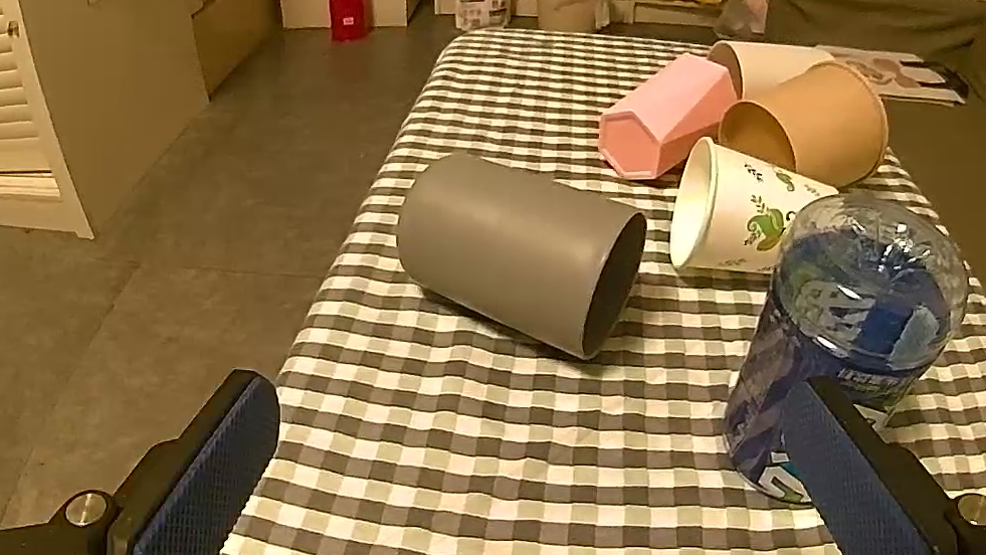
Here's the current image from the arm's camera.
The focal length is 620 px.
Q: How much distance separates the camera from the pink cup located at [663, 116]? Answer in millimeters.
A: Somewhere near 381 mm.
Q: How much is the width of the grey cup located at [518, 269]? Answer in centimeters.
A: About 7.0 cm across.
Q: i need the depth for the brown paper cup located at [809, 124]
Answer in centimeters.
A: Approximately 34.0 cm.
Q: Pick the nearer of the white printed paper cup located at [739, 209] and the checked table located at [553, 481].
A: The checked table, I think.
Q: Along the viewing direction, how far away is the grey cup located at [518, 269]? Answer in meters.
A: It's about 0.254 m away.
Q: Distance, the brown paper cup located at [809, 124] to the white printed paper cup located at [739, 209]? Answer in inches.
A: Just about 3.8 in.
